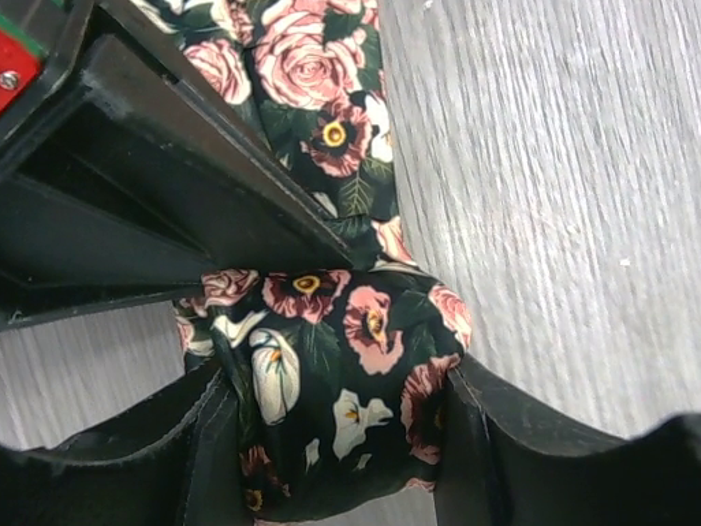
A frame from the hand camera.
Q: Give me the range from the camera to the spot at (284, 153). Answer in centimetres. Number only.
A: 14.0
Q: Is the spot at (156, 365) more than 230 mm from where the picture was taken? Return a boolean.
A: false
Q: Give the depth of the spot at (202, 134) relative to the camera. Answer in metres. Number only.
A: 0.100
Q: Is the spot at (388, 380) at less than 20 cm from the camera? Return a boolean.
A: true
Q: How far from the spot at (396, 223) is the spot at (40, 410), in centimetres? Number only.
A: 12.0
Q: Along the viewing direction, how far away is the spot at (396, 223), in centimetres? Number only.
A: 13.9
